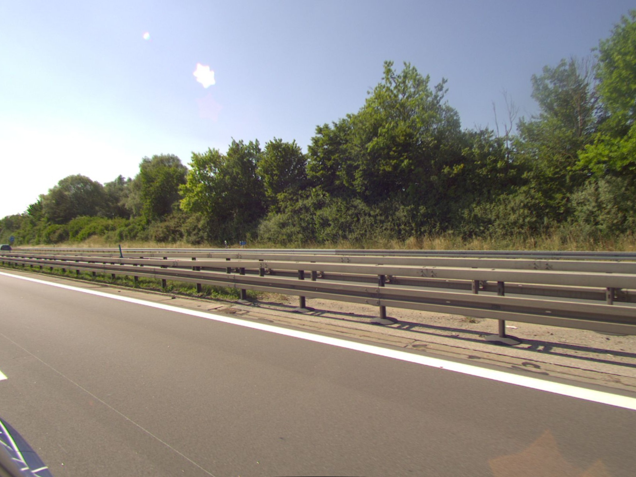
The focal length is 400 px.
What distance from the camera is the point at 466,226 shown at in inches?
951

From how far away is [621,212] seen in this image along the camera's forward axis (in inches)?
761

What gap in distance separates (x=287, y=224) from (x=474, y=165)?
16178 millimetres

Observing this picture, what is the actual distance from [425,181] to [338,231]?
7.50 m

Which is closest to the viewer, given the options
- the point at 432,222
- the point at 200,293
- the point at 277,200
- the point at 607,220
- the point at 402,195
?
the point at 200,293

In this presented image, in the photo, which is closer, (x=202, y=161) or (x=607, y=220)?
(x=607, y=220)

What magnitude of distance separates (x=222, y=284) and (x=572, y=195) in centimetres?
2033

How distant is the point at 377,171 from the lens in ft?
92.9

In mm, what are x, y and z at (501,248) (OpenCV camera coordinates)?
(10146, 527, 21783)

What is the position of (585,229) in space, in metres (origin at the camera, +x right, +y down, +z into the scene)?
(13.37, -0.42, 19.68)

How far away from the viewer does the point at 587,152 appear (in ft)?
66.8

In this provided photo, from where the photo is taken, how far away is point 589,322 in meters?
4.63

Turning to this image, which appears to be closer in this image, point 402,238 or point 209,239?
point 402,238

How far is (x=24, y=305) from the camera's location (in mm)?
10380

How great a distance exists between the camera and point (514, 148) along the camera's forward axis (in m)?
25.8

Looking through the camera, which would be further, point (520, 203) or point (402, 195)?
point (402, 195)

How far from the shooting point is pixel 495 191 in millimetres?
24028

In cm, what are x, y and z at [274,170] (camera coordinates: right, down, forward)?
(-395, -602, 3610)

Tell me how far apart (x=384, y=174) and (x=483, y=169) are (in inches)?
258

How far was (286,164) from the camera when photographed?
36.3m

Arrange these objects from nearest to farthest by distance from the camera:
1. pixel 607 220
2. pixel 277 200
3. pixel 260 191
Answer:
pixel 607 220, pixel 277 200, pixel 260 191

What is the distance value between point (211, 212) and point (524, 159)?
101 feet

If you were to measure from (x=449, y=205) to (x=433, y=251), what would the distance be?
346cm
